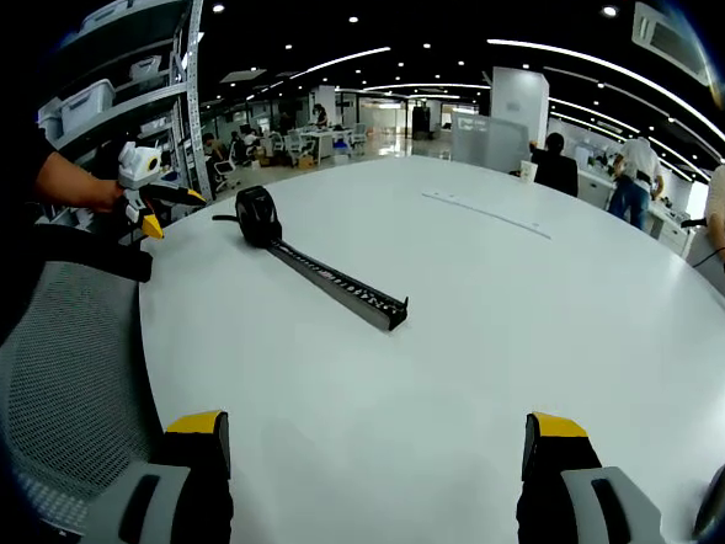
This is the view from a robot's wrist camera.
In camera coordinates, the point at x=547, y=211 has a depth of 47.7 centimetres.
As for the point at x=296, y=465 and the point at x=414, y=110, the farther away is the point at x=414, y=110.
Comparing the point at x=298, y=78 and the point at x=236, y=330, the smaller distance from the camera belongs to the point at x=236, y=330.
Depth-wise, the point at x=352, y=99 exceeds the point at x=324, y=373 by 502.6 centimetres.
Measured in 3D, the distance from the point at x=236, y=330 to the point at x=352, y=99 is 650.2 centimetres.
